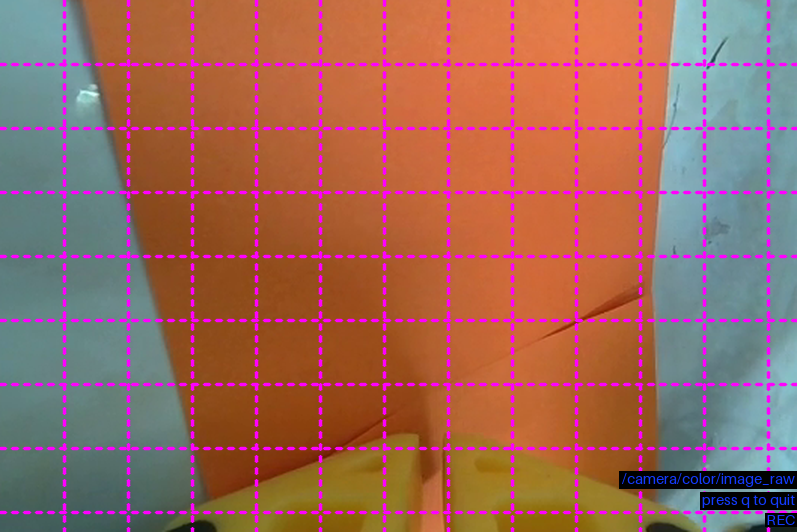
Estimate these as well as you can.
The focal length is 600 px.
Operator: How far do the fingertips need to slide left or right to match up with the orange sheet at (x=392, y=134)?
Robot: Estimate: 5 mm left.
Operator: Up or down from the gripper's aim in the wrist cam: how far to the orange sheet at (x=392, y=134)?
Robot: You need 50 mm up.
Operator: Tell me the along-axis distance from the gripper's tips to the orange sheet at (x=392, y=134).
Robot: Around 8 mm forward.
